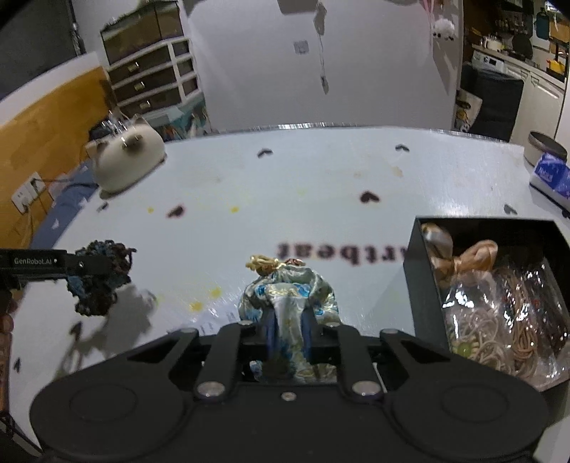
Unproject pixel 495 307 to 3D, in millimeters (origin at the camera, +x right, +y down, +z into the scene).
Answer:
(180, 53, 177)

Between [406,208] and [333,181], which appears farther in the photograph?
[333,181]

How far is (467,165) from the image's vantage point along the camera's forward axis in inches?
15.55

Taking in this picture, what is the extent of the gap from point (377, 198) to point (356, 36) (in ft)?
2.954

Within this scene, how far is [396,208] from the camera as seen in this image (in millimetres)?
341

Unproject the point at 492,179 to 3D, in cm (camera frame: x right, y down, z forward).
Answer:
(36.2, -12.1, 36.3)

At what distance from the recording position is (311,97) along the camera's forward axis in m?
1.034

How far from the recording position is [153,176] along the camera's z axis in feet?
1.651

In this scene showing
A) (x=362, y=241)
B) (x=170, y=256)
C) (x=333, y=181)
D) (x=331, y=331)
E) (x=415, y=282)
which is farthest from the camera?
(x=333, y=181)

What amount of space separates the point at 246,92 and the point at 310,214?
3.253ft

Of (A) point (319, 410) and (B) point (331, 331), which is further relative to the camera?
(B) point (331, 331)

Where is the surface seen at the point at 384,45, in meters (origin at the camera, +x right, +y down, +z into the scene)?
(0.382, -0.819, 0.793)

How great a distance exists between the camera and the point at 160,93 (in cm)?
85.0

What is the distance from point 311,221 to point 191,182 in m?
0.253

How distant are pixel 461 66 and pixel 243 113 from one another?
106.1 centimetres

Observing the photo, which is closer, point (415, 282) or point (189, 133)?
point (415, 282)

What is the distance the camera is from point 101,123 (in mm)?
983

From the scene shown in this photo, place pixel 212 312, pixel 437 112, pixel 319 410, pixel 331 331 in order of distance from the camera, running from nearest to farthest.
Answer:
pixel 319 410, pixel 331 331, pixel 212 312, pixel 437 112

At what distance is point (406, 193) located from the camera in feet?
1.185

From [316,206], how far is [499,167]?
1.283 ft

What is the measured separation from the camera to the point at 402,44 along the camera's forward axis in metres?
0.770

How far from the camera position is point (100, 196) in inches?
19.60

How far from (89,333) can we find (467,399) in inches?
15.10
